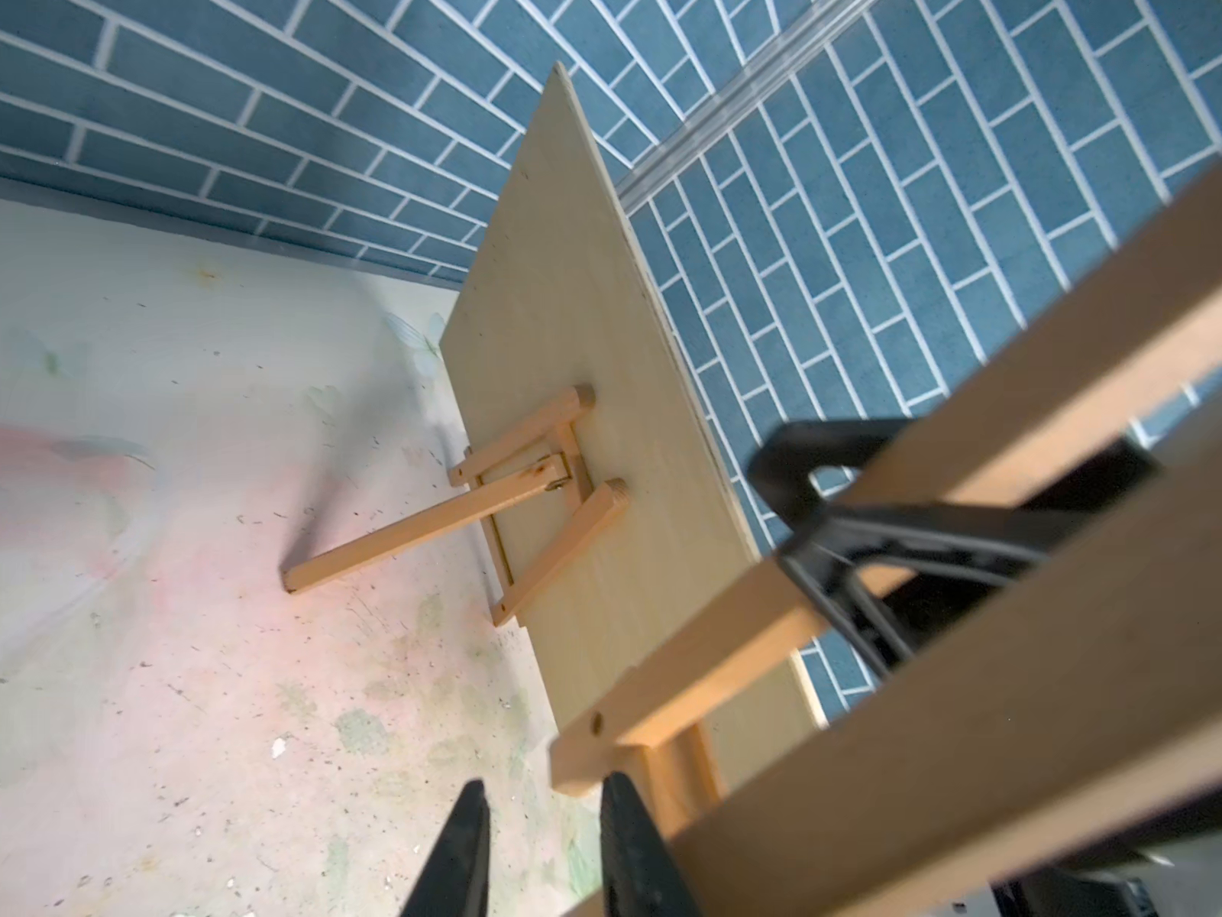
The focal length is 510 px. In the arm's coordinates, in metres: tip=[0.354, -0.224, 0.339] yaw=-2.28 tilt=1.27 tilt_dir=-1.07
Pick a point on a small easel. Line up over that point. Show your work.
Small easel: pixel (560, 472)
Spot straight below the gripper: (547, 782)
Error right in the picture ≈ 0.147 m
Error up in the picture ≈ 0.217 m
Picture right, in the arm's axes = (cos(yaw), sin(yaw)) = (cos(-2.28), sin(-2.28)) = (-0.651, -0.759)
Picture up, in the arm's axes = (-sin(yaw), cos(yaw)) = (0.759, -0.651)
Move = error right * picture right + error up * picture up = 0.147 * (-0.651, -0.759) + 0.217 * (0.759, -0.651) = (0.069, -0.253) m
New position = tip + move = (0.354, -0.224) + (0.069, -0.253) = (0.423, -0.477) m
Distance to move = sqrt(0.069^2 + (-0.253)^2) = 0.262 m
Already lined up (within 0.02 m)? 0.262 >= 0.02, so no
